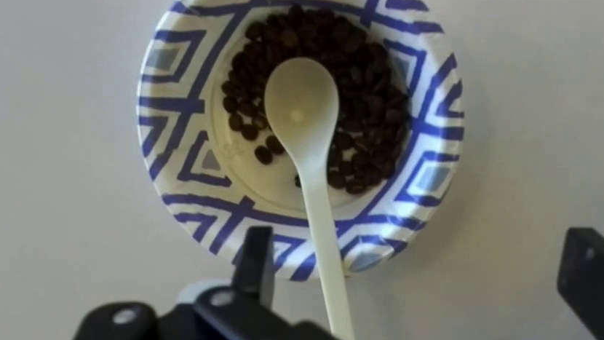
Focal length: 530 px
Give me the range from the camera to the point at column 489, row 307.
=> 274 mm
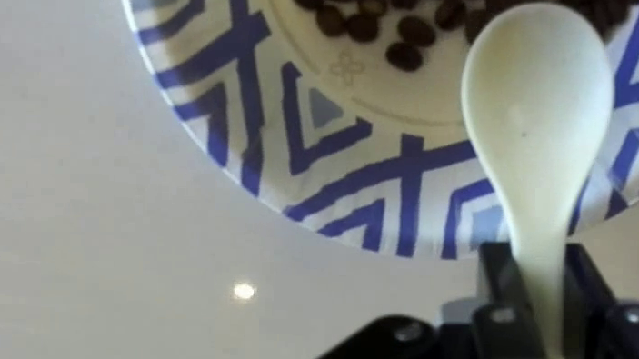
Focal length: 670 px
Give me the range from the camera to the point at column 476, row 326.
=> 121 mm
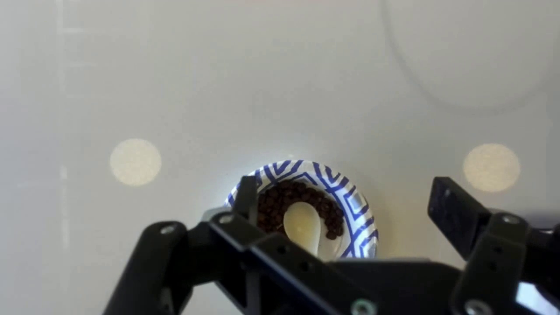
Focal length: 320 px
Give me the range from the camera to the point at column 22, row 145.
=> 345 mm
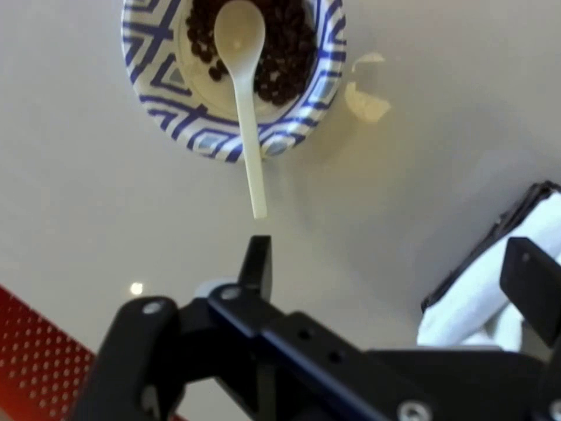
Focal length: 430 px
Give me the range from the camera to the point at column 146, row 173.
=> 364 mm
